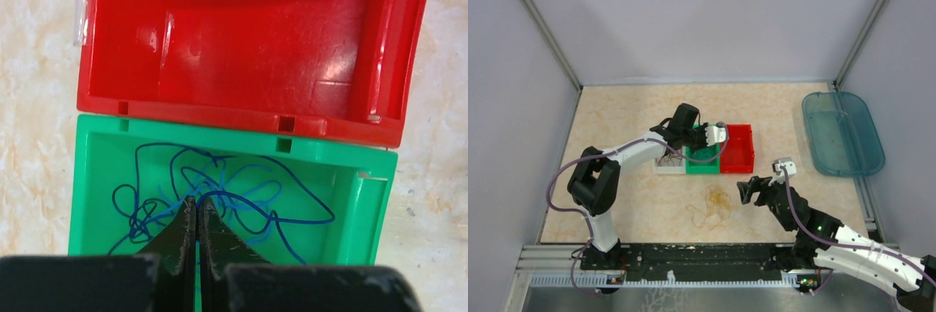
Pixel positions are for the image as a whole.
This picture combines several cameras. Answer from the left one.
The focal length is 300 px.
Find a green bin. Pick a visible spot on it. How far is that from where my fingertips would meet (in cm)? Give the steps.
Where the fingertips would meet: pixel (198, 205), depth: about 14.9 cm
Green bin: pixel (97, 173), depth: about 19.1 cm
Ahead = object depth - fingertip depth = 19.1 - 14.9 = 4.2 cm
Right of the fingertips: about -6.5 cm
Down from the fingertips: about -1.4 cm
Straight-line distance = sqrt(ahead^2 + right^2 + down^2) = sqrt(4.2^2 + (-6.5)^2 + (-1.4)^2) = 7.9 cm
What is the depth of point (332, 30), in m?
0.194
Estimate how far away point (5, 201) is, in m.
0.326
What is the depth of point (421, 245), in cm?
18.7
